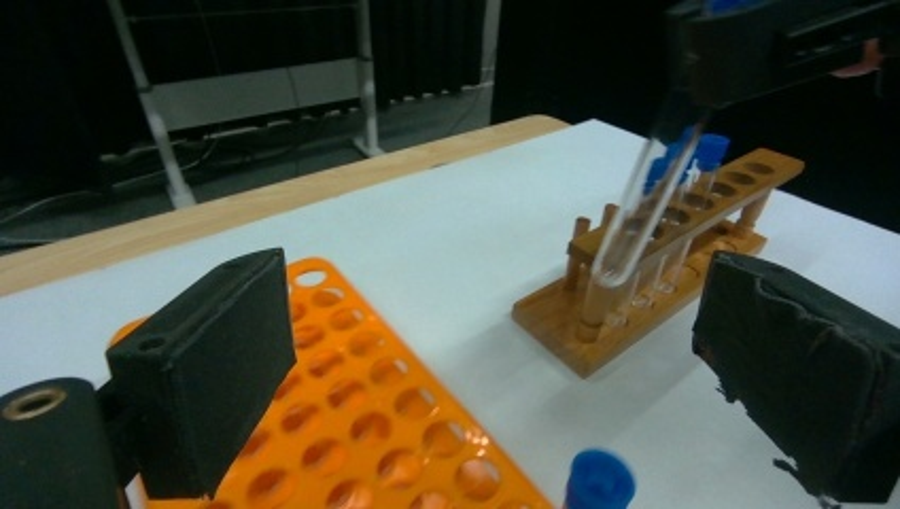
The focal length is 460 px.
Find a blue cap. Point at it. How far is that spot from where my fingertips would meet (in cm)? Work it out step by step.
Where the fingertips would meet: pixel (489, 285), depth ≈ 11.4 cm
Blue cap: pixel (601, 480), depth ≈ 11.6 cm
Forward = object depth - fingertip depth = 11.6 - 11.4 = 0.2 cm
Right of the fingertips ≈ 2.9 cm
Down from the fingertips ≈ 5.0 cm
Straight-line distance = √(forward² + right² + down²) = √(0.2² + 2.9² + 5.0²) = 5.8 cm
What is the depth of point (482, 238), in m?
0.406
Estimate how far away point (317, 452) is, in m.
0.194
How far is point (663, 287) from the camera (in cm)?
33.7
